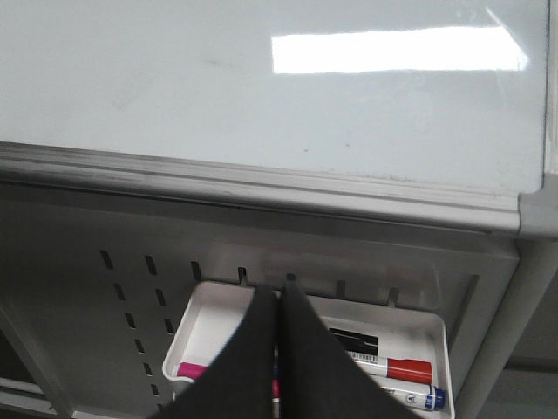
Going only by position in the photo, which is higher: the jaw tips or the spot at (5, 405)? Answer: the jaw tips
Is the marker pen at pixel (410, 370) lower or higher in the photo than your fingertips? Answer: lower
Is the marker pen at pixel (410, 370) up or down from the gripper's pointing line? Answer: down
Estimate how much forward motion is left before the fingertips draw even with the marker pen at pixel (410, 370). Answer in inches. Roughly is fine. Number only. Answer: 6
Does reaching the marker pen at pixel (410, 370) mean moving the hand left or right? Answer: right
